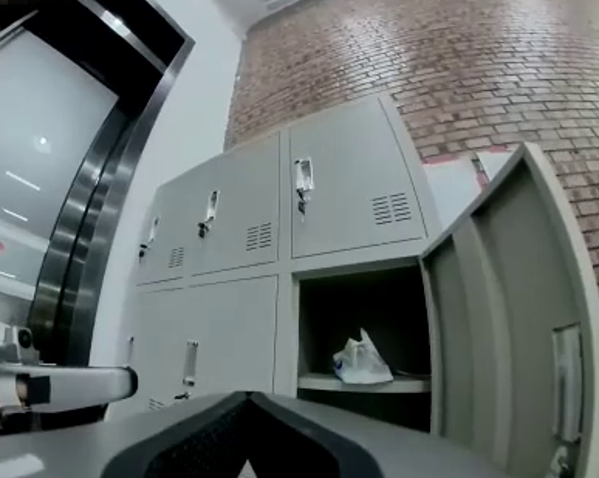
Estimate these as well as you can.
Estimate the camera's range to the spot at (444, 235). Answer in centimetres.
32.4
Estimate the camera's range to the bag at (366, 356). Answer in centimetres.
38.1
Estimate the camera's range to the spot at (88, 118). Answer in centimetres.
82.9
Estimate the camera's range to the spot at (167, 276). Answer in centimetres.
61.7
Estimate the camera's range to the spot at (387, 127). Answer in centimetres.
54.8
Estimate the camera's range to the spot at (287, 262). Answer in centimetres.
48.9
